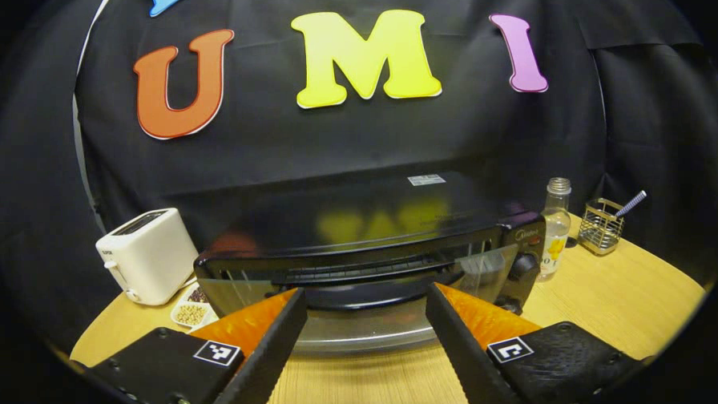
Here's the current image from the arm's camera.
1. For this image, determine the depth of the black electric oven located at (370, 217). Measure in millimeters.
approximately 245 millimeters
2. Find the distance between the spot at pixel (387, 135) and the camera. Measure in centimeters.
approximately 52.7 centimeters
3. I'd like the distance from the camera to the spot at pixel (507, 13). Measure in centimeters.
approximately 46.4 centimeters
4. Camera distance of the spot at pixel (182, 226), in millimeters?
approximately 455 millimeters
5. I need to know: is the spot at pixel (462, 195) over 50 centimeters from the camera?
nope
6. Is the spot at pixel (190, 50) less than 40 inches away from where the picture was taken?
yep
